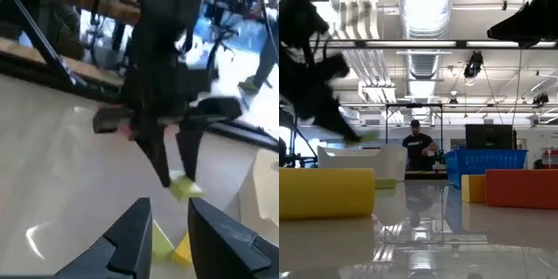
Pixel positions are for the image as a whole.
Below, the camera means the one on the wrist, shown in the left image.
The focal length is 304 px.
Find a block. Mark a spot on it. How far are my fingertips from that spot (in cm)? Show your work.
Where the fingertips would meet: pixel (177, 213), depth ≈ 10.9 cm
Block: pixel (186, 189), depth ≈ 33.1 cm
Forward = object depth - fingertip depth = 33.1 - 10.9 = 22.2 cm
Right of the fingertips ≈ 3.1 cm
Down from the fingertips ≈ 1.1 cm
Total distance = √(forward² + right² + down²) = √(22.2² + 3.1² + 1.1²) = 22.4 cm
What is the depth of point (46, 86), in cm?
61.3
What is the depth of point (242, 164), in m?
0.608
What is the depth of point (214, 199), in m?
0.491
